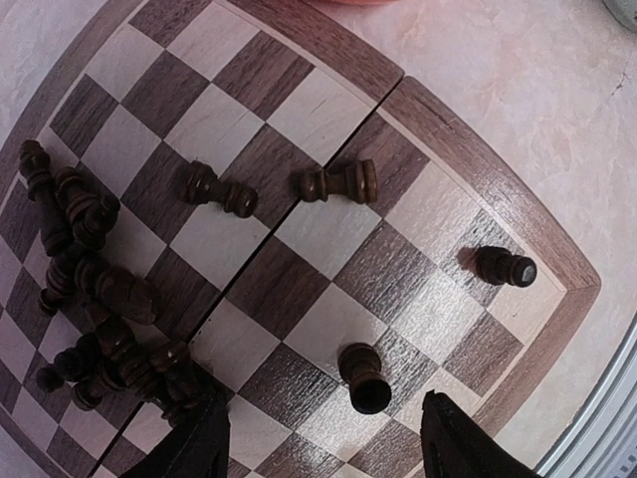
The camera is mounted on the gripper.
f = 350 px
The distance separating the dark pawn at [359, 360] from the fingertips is 1.3 in.
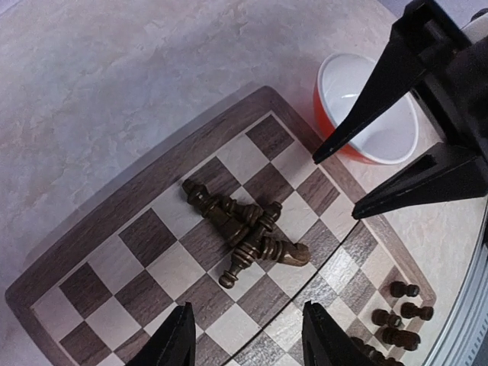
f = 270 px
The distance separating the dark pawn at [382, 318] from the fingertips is 6.5 in.
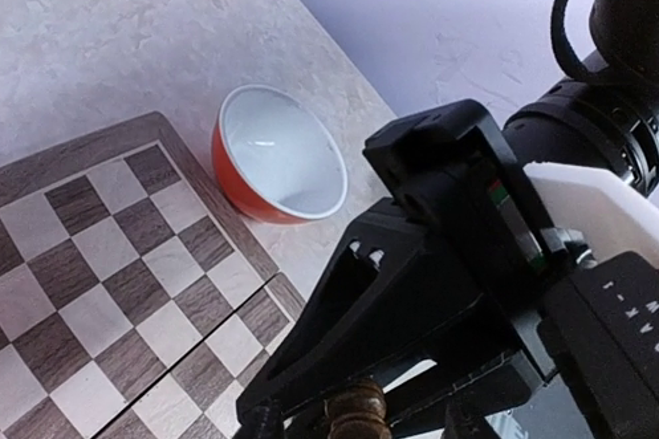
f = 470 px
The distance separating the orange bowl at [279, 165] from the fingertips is 11.9 in.
